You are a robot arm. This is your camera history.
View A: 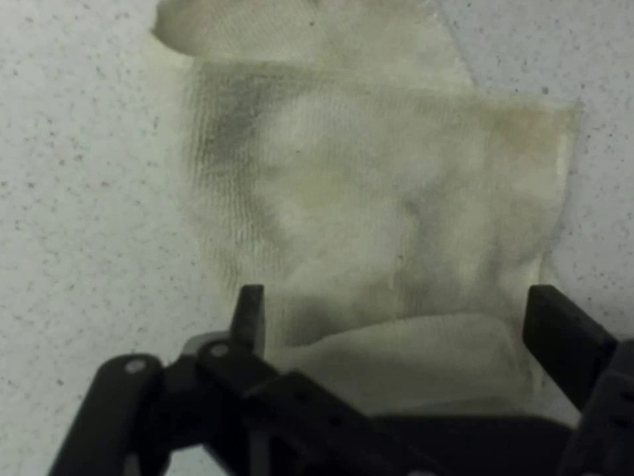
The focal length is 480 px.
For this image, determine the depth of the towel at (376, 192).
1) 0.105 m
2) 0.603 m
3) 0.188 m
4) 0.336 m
3) 0.188 m
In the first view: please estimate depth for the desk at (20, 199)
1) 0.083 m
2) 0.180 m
2) 0.180 m
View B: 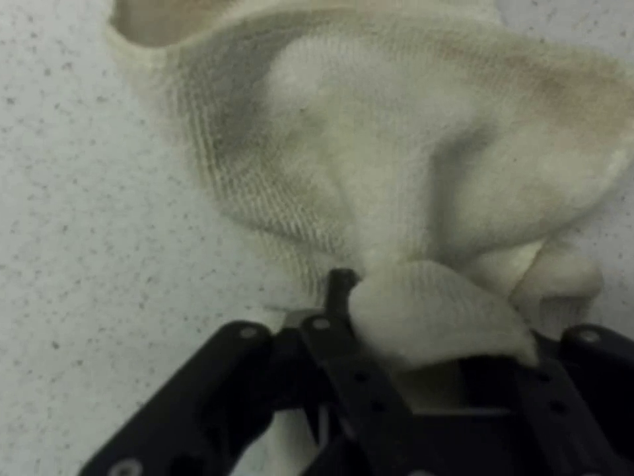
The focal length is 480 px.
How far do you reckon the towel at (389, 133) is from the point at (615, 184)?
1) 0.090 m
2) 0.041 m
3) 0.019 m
1) 0.090 m
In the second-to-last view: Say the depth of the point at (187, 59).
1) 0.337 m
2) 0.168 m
2) 0.168 m
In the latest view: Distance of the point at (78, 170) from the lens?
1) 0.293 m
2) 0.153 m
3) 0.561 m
2) 0.153 m
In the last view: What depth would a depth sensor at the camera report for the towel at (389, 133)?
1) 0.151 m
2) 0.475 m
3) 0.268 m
1) 0.151 m
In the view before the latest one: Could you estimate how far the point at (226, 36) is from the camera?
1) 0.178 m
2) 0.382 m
1) 0.178 m
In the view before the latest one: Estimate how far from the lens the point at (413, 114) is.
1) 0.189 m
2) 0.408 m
1) 0.189 m
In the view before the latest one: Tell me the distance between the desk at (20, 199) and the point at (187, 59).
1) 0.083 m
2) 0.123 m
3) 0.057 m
1) 0.083 m
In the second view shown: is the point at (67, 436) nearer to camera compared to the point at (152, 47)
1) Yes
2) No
2) No
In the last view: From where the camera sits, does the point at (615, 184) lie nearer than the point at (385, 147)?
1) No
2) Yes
1) No
